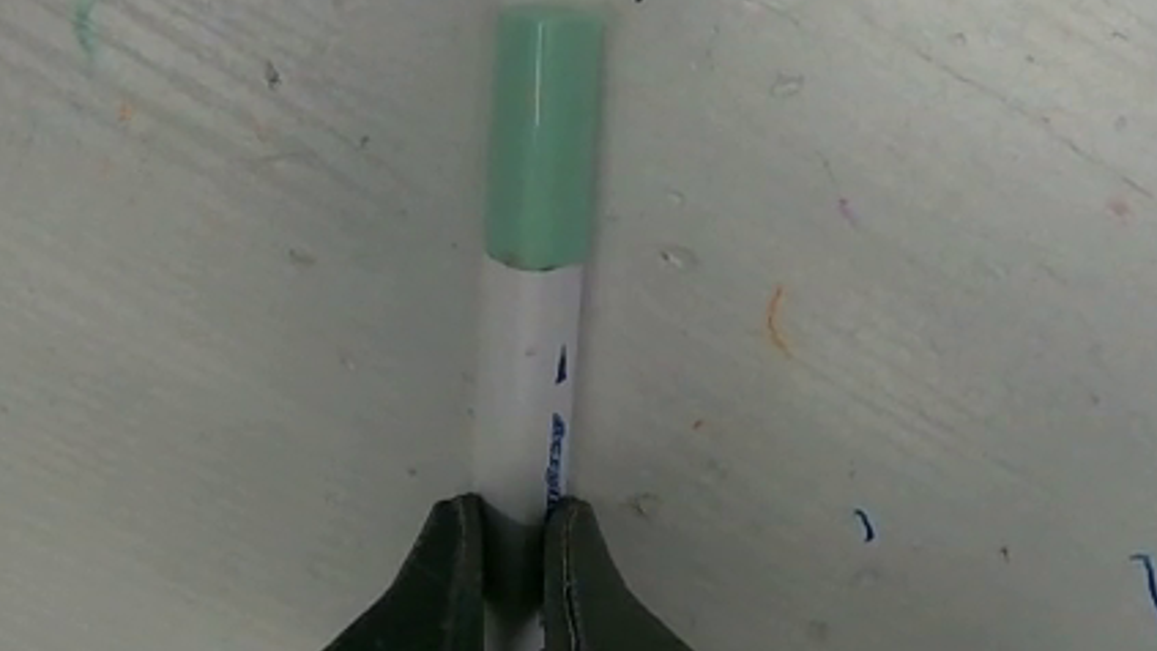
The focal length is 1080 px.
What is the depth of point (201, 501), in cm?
15.7
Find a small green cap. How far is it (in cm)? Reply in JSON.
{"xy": [548, 47], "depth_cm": 12.6}
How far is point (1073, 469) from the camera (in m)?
0.143
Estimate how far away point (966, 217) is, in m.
0.134
